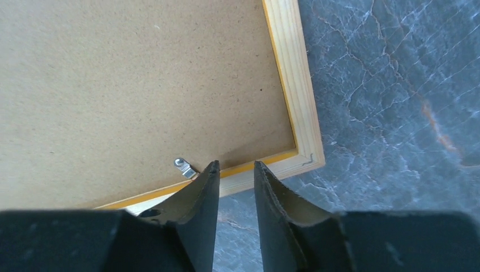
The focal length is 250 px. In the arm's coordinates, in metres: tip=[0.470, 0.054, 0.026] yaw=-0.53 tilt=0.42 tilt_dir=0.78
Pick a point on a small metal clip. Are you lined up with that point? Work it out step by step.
Small metal clip: pixel (189, 172)
Where the gripper would land: (234, 153)
Error right in the image ≈ -0.031 m
Error up in the image ≈ -0.014 m
Image right, in the arm's axes = (cos(yaw), sin(yaw)) = (cos(-0.53), sin(-0.53)) = (0.863, -0.506)
Image up, in the arm's axes = (-sin(yaw), cos(yaw)) = (0.506, 0.863)
Move = error right × image right + error up × image up = -0.031 × (0.863, -0.506) + (-0.014) × (0.506, 0.863) = (-0.034, 0.004) m
New position = tip + move = (0.470, 0.054) + (-0.034, 0.004) = (0.436, 0.058) m
Length of the move = √((-0.034)² + 0.004²) = 0.034 m
Lined up (within 0.02 m)? 0.034 ≥ 0.02, so no
